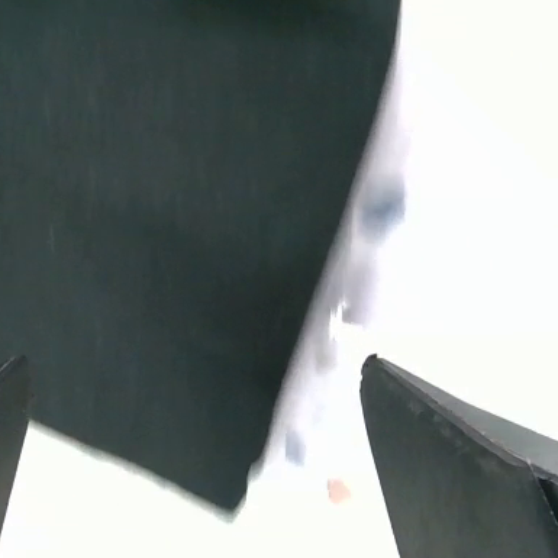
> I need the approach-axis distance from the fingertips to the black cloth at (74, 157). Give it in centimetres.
9.1 centimetres.
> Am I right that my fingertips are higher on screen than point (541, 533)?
Yes.
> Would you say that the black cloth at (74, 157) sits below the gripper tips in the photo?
No.
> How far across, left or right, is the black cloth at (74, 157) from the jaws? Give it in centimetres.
4.4 centimetres left.
